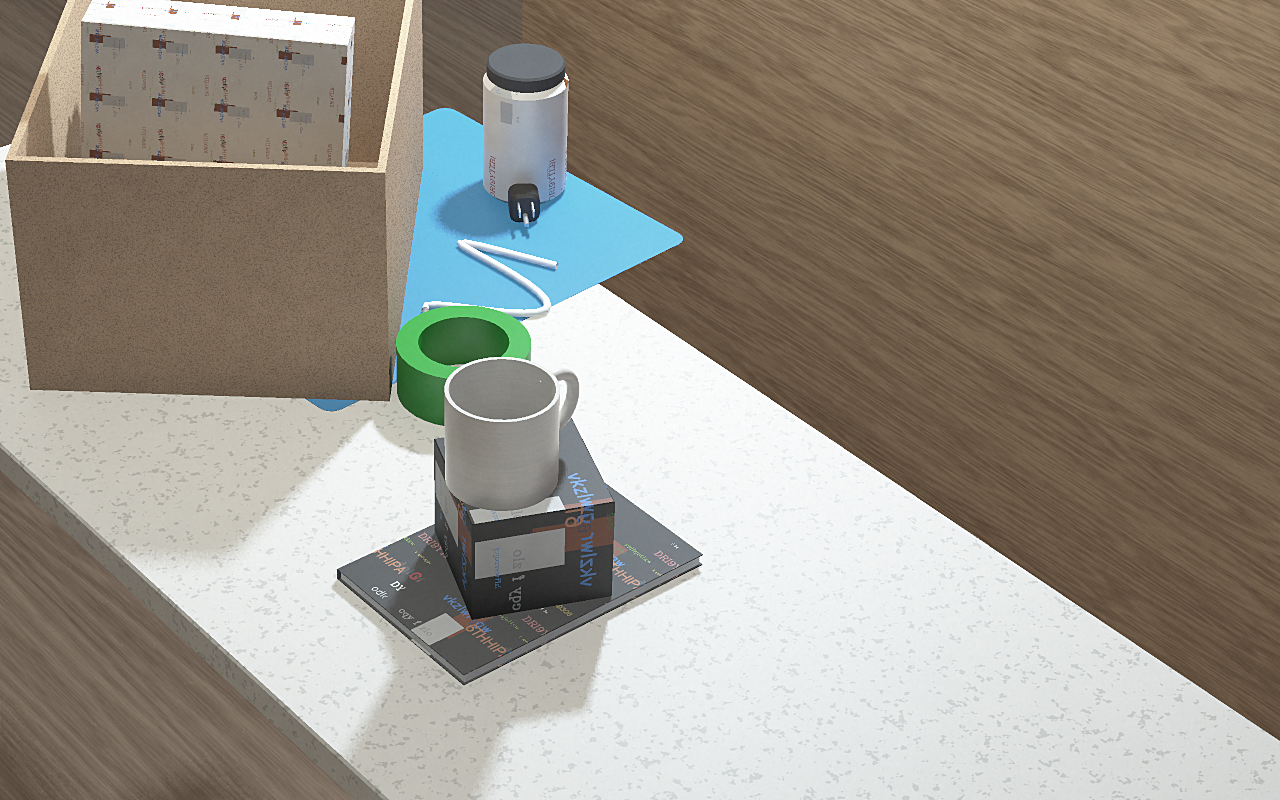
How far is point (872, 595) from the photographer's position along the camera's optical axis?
214.1 centimetres

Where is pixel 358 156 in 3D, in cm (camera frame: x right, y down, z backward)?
(-26.7, -23.1, -265.1)

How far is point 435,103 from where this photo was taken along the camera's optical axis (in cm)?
435.8

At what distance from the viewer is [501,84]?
253.6 centimetres

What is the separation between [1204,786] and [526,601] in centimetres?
51.2

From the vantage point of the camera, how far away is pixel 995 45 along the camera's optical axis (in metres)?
2.492

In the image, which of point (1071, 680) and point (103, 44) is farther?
point (103, 44)

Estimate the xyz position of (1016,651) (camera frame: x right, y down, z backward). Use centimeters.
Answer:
(28.2, 18.8, -209.2)

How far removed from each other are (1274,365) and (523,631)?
0.717 meters

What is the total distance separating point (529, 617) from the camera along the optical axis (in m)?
2.088

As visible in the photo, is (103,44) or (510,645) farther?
(103,44)

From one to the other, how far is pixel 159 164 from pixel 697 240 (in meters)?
0.860

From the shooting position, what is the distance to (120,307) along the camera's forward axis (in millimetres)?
2282

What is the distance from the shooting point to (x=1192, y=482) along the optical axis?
2.492 metres

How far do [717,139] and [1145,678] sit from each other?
3.163ft

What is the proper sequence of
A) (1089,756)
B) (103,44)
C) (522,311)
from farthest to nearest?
(522,311), (103,44), (1089,756)

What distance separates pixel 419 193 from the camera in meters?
2.616
